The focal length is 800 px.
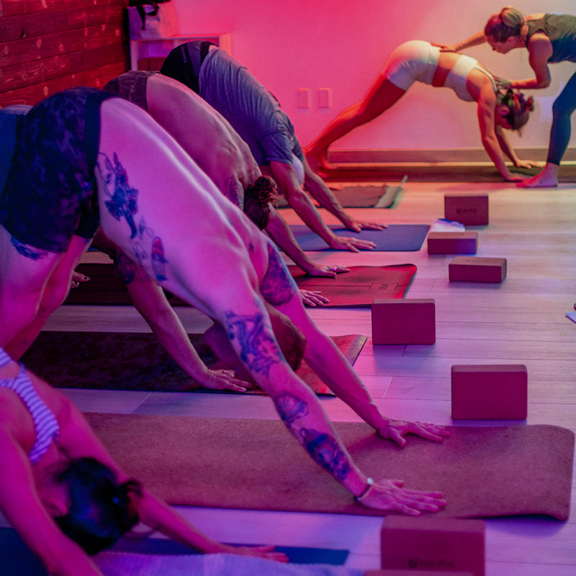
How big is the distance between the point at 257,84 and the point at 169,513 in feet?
8.93

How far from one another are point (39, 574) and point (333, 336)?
1747 millimetres

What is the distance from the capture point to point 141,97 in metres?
2.96

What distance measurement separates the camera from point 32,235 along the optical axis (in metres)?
2.15

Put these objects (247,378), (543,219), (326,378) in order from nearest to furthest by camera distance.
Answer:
(326,378) < (247,378) < (543,219)

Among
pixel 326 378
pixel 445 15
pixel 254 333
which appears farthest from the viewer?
pixel 445 15

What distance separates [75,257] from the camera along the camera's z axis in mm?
2477

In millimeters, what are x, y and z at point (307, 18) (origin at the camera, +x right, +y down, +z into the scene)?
(180, -2542, 7551)

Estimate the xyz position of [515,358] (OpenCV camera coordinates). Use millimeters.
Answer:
(853, 265, 2998)

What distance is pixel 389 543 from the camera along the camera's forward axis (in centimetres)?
172

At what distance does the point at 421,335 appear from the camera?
3.21 m

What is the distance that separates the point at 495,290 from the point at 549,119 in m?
3.93

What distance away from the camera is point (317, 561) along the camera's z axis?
1.86 metres

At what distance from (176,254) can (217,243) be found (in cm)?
10

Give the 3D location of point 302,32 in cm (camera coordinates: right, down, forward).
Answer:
(14, -242, 760)

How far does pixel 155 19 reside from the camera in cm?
734

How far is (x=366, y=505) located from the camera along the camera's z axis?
2012 mm

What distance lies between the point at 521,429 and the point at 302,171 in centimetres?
239

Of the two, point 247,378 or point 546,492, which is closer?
point 546,492

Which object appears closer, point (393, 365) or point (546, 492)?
point (546, 492)

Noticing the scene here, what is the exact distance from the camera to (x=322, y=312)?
12.1ft

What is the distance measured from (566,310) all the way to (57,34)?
15.0ft

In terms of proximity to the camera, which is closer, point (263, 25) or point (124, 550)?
point (124, 550)
